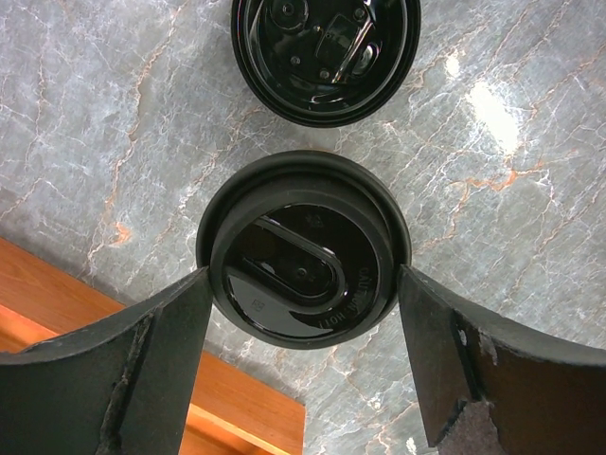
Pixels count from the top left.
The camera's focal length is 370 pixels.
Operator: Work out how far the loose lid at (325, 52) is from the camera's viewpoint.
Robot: Close to 19.2 cm.
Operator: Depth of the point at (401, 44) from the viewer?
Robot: 17.9 cm from the camera.
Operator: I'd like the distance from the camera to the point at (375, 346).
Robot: Close to 28.2 cm.
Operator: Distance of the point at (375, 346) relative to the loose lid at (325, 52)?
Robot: It's about 20.7 cm.
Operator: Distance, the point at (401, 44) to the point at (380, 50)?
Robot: Approximately 1.5 cm.
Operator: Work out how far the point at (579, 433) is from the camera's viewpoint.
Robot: It's roughly 5.5 cm from the lens.
